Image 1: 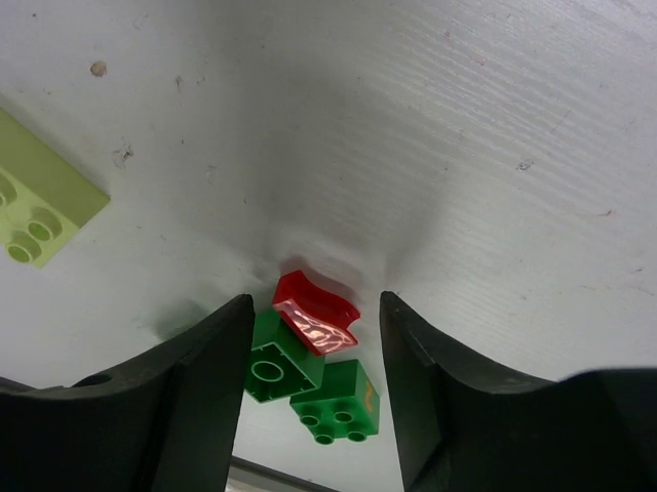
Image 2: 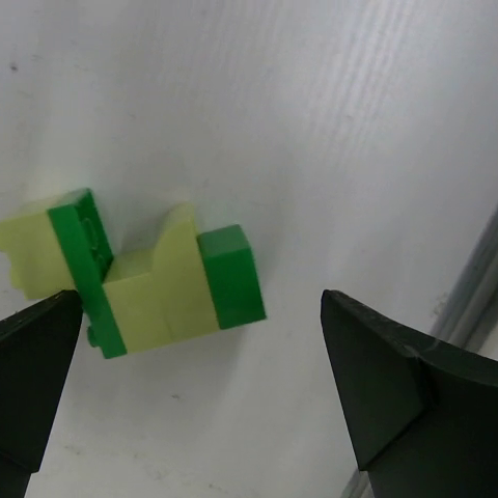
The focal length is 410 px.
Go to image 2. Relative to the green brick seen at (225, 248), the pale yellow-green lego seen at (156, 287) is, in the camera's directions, 3 cm left, 1 cm down and 0 cm back.
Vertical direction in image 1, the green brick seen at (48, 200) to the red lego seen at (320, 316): down.
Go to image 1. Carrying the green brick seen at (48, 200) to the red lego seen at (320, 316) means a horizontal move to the right in the frame.
